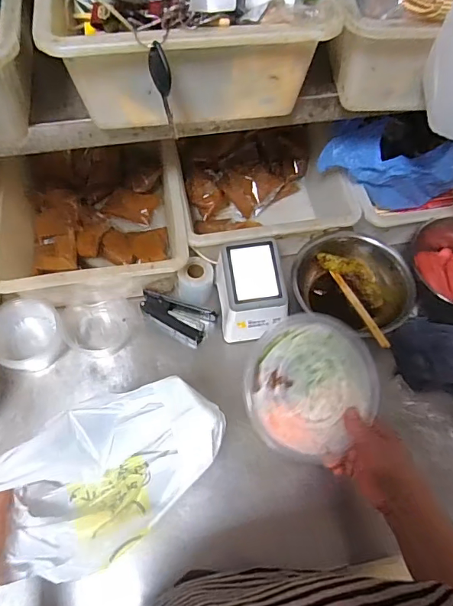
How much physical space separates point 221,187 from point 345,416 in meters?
0.463

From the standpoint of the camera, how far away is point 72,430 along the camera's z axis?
0.505 m

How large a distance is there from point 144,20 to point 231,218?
1.400ft

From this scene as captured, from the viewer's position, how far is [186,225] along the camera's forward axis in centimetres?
66.8

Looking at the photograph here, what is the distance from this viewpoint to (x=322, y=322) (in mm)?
566

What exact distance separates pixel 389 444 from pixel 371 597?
9.05 inches

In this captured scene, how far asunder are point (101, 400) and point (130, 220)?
370 millimetres

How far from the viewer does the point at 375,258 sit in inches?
28.84

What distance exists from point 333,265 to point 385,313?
0.112 m

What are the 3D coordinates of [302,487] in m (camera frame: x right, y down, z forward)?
(0.107, 0.260, 0.635)

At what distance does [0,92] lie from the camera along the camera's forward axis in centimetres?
43.4

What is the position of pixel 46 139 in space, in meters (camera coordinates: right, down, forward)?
(-0.203, -0.184, 0.510)

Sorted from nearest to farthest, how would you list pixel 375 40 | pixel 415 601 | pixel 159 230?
1. pixel 415 601
2. pixel 375 40
3. pixel 159 230

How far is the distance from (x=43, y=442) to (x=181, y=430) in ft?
0.506

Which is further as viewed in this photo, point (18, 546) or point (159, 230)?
point (159, 230)

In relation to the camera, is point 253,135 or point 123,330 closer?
point 123,330

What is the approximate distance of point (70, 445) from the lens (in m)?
0.499

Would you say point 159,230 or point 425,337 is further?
point 159,230

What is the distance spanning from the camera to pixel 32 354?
66.7 cm

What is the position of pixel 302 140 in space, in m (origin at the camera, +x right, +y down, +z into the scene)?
(0.133, -0.287, 0.801)

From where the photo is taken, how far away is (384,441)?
51.5 centimetres

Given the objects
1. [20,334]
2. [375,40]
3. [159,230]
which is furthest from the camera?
[159,230]

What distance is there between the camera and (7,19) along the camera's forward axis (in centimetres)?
39.8
